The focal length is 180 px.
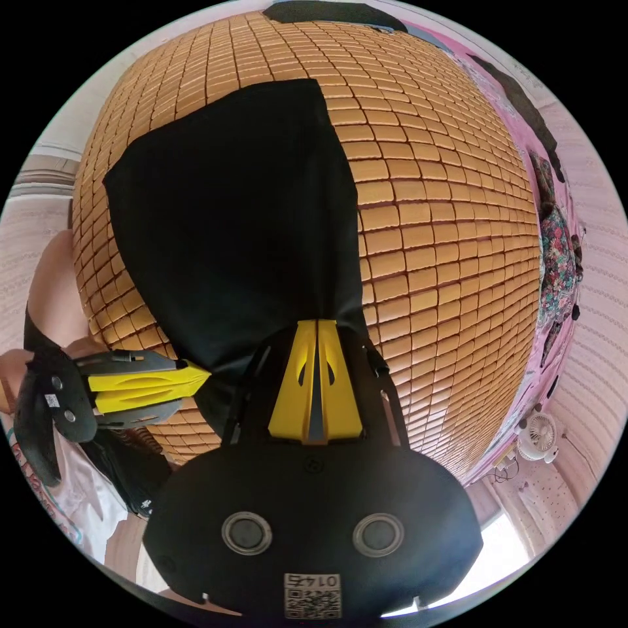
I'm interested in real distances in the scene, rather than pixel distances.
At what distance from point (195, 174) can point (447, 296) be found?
278mm

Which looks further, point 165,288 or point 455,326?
point 455,326

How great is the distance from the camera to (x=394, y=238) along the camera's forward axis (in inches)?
6.03

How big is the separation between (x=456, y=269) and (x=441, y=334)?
0.080m

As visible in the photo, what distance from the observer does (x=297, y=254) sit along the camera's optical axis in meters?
0.143

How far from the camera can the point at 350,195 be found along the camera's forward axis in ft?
0.437

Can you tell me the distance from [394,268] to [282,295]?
107 millimetres

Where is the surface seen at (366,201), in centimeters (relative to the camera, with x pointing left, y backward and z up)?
(-4.6, -14.1, 10.6)

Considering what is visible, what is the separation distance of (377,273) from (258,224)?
0.112 meters

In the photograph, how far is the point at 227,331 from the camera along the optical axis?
0.507 feet

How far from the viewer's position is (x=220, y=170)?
0.348ft

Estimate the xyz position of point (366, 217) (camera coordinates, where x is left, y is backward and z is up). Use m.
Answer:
(-0.045, -0.145, 0.091)

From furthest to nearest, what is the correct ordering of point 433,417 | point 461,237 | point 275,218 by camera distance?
point 433,417 > point 461,237 > point 275,218

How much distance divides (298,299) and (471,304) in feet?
0.714

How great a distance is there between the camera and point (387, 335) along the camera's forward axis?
0.597 feet

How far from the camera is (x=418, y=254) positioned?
16.0cm

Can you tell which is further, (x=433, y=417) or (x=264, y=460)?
(x=433, y=417)

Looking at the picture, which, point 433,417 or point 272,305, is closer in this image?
point 272,305

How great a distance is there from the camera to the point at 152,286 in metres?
0.131

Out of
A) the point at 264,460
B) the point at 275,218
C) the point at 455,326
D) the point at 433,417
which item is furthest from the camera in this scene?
the point at 433,417

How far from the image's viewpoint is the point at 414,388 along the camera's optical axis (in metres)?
0.211

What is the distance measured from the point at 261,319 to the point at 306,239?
0.077 meters

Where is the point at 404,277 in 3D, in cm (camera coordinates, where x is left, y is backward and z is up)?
(-8.8, -16.6, 4.1)
